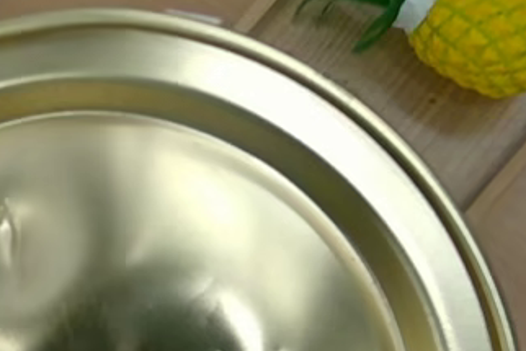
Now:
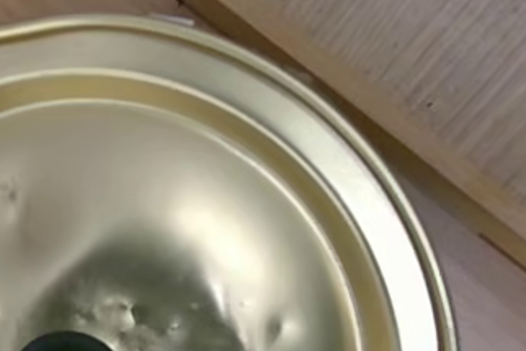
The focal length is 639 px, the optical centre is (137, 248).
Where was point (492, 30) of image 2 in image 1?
hidden
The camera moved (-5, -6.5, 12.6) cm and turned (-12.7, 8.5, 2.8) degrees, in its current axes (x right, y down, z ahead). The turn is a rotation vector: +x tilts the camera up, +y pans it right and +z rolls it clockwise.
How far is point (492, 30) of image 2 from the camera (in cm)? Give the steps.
Same point in image 1: hidden, so can't triangulate
Estimated depth ≈ 19.7 cm
